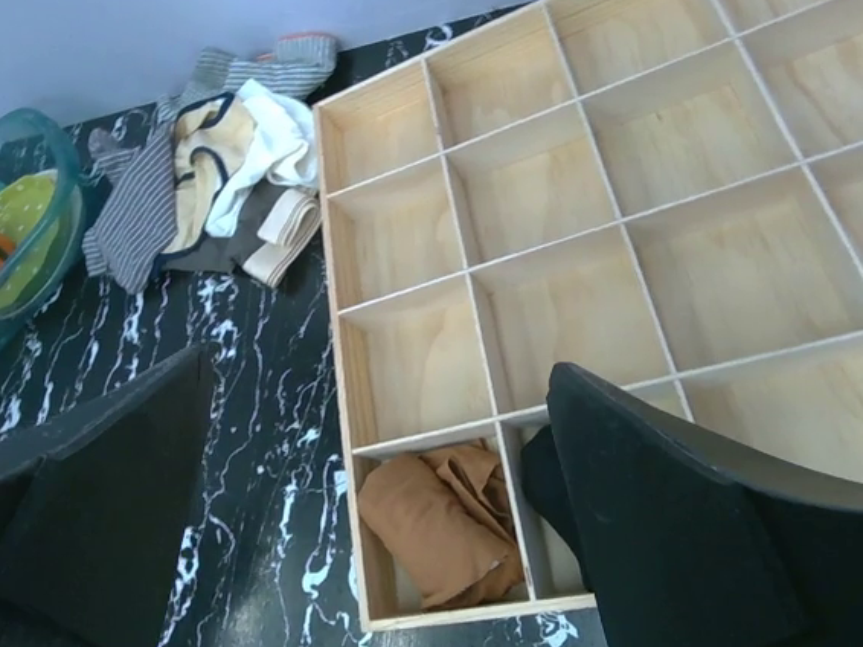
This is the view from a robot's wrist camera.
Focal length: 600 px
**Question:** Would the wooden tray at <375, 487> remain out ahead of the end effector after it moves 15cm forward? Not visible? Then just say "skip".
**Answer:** No.

